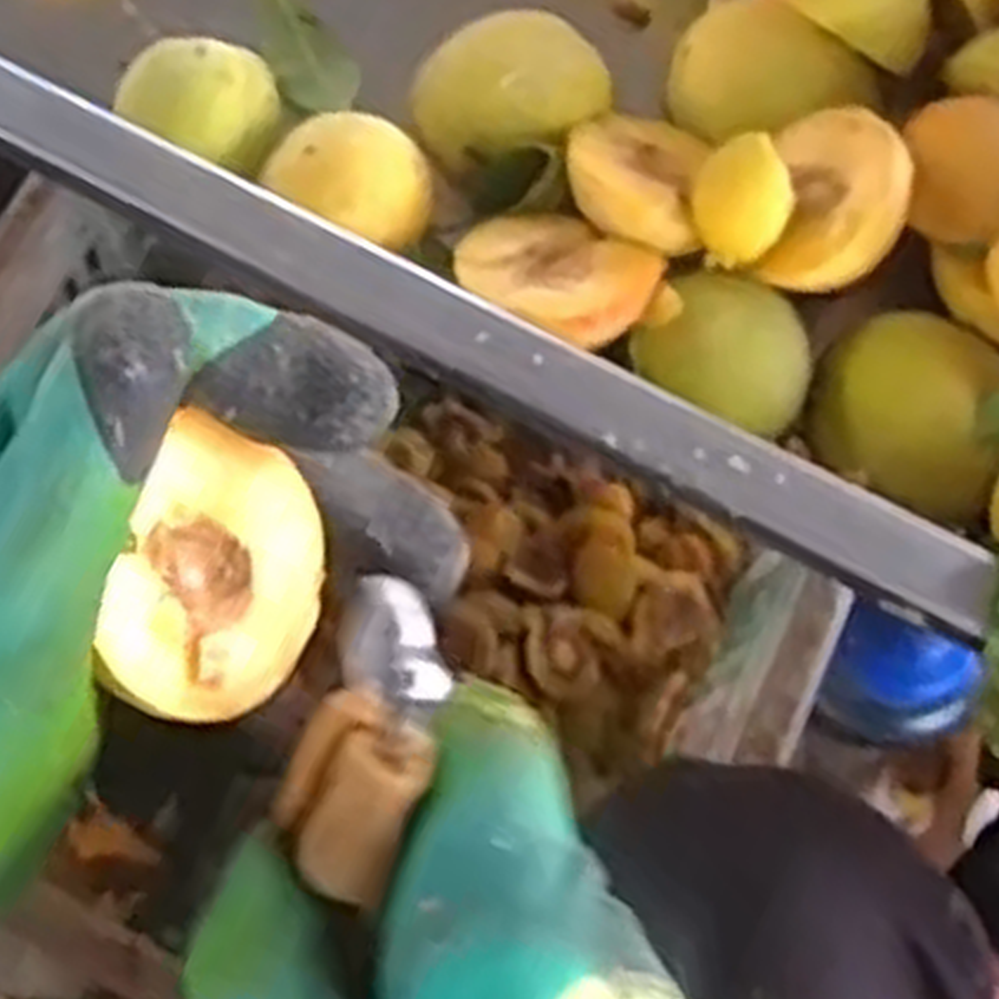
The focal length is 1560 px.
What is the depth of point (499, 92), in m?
0.490
